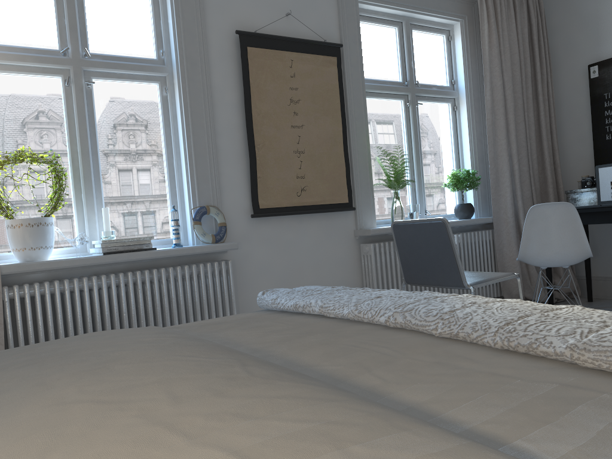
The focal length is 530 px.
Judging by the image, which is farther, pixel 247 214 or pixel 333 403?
pixel 247 214

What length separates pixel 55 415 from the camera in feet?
2.18

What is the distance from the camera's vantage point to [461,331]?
1036mm

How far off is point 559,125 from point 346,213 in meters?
2.29

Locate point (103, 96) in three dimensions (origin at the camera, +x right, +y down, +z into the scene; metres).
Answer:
(-1.13, -0.79, 2.94)

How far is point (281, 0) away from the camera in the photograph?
3413 millimetres

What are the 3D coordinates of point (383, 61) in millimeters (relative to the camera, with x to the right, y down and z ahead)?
(592, -1350, 4019)

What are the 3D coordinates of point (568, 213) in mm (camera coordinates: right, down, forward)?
(1639, -163, 3307)

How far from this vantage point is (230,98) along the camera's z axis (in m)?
3.21

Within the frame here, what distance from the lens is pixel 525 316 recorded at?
1.02 meters

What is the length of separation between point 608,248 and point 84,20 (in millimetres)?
4147

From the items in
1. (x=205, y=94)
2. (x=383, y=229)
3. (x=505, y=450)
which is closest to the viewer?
(x=505, y=450)

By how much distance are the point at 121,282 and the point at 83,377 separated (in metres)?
2.00

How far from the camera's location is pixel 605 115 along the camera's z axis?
420cm

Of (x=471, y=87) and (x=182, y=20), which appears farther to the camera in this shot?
(x=471, y=87)

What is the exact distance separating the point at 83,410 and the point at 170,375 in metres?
0.14

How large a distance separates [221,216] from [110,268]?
68 centimetres

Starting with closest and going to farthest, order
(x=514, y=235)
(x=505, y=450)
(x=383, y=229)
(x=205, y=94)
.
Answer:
(x=505, y=450), (x=205, y=94), (x=383, y=229), (x=514, y=235)

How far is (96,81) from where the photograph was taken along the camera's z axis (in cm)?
292

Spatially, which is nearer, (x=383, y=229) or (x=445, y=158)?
(x=383, y=229)

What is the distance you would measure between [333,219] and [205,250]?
102cm

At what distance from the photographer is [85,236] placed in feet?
9.36

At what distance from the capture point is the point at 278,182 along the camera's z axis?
3.34 m
